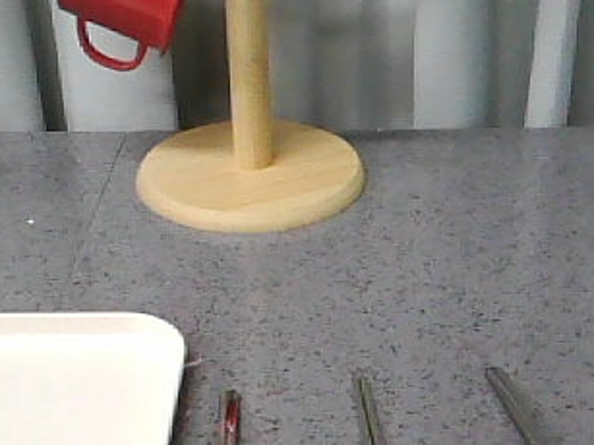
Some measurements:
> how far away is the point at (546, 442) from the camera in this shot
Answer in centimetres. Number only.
40.7
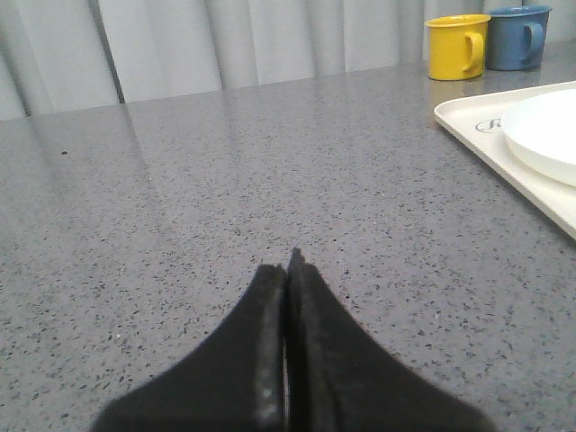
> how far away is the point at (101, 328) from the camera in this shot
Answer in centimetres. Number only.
22.6
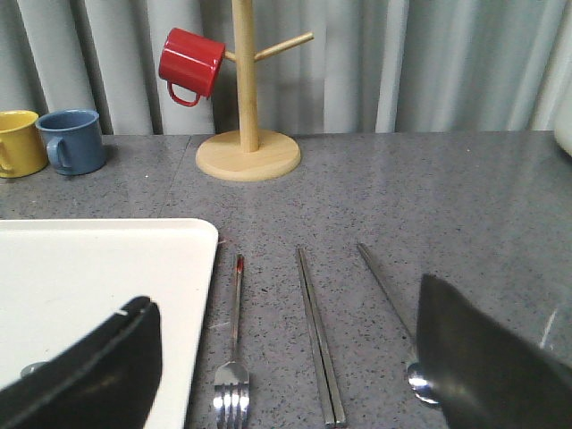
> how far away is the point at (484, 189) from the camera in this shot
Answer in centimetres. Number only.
55.4
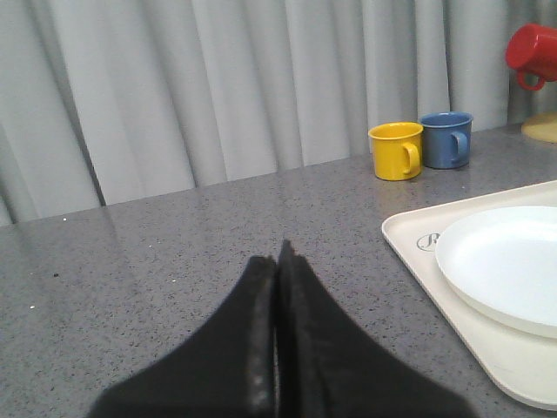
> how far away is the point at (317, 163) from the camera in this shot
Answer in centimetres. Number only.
76.1
